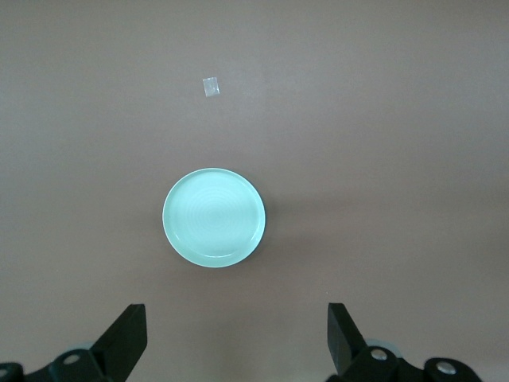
What forward advance puts the fingertips level with the green plate near (212, 210)?
Answer: 40.6cm
Camera view: the green plate near (212, 210) left or right of the gripper?
Answer: left
